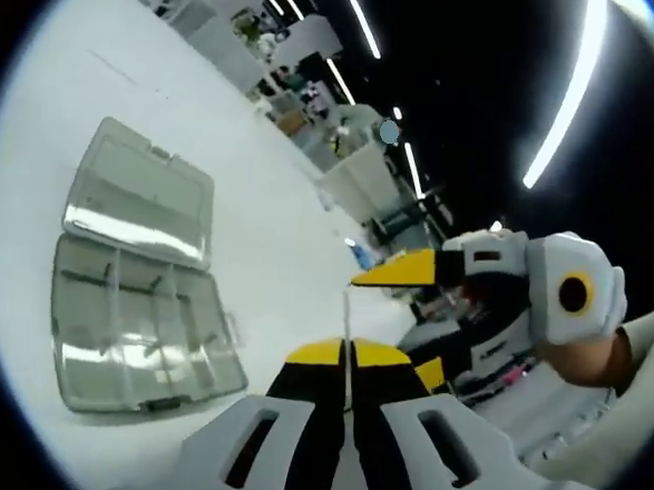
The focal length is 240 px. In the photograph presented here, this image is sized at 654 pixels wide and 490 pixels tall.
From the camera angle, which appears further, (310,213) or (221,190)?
(310,213)

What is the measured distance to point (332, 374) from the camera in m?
0.08

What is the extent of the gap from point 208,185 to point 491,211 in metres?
4.66

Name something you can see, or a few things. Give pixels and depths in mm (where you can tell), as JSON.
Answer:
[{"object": "clear plastic compartment box", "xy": [133, 335]}, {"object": "thin clear divider", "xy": [347, 311]}, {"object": "white table", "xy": [266, 235], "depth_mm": 470}]

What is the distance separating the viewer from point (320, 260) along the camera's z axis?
26.09 inches

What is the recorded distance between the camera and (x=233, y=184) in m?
0.46

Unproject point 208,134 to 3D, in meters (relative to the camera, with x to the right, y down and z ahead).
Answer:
(-0.278, -0.252, 0.456)

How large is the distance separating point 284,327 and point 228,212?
21.8 centimetres

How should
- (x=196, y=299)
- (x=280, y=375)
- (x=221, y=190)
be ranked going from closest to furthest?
(x=280, y=375) → (x=196, y=299) → (x=221, y=190)

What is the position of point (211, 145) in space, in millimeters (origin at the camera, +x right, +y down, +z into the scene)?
(-260, -217, 446)

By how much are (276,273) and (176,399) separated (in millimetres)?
319

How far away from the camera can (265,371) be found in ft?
0.85

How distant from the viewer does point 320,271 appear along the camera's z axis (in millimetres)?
613

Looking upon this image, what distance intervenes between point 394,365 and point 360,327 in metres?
0.57

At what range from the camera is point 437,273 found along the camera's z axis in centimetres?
12.3

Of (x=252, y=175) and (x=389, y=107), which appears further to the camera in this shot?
(x=389, y=107)

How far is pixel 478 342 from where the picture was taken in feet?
0.38

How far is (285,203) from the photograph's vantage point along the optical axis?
0.67 metres
